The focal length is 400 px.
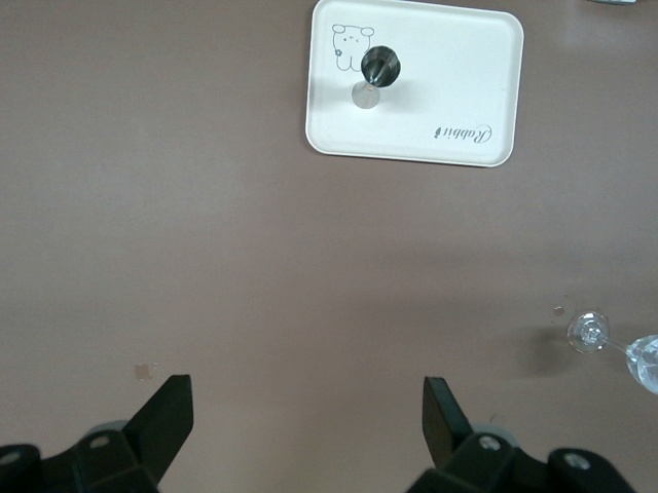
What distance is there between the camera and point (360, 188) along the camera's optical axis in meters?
0.587

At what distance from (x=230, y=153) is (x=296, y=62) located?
0.525 ft

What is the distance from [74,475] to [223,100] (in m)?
0.544

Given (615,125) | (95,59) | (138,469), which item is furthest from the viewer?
(615,125)

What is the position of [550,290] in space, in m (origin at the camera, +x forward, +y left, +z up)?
(0.624, -0.344, -0.062)

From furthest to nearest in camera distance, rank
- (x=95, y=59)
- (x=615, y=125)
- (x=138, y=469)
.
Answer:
(x=615, y=125), (x=95, y=59), (x=138, y=469)

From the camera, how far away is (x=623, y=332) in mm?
640

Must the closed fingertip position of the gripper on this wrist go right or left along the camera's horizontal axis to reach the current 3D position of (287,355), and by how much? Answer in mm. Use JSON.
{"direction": "left", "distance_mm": 58}

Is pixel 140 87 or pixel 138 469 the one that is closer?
pixel 138 469

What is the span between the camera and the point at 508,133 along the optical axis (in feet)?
1.942

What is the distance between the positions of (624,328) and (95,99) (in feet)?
2.872

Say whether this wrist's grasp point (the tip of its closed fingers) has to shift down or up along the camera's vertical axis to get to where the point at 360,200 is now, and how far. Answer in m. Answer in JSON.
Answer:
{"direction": "up", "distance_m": 0.136}

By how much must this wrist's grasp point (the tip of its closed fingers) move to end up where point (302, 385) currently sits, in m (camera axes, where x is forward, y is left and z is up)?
(0.446, 0.035, -0.145)

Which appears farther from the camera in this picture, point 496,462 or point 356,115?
point 356,115

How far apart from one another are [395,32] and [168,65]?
1.064 ft

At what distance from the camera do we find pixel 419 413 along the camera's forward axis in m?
0.628

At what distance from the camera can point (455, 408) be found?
0.126 metres

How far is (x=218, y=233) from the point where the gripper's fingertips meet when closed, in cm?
45.1

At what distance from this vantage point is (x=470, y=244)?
0.608 meters

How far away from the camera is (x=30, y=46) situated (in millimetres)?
537

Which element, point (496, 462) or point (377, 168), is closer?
point (496, 462)

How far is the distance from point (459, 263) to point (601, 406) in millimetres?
347

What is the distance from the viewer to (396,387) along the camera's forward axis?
62.1 centimetres

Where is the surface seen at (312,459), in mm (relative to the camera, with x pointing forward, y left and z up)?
(622, 32, -328)

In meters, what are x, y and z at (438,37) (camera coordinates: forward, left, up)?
(0.572, -0.154, 0.309)

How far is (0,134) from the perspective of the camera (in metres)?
0.544

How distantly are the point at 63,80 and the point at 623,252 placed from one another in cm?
87.0
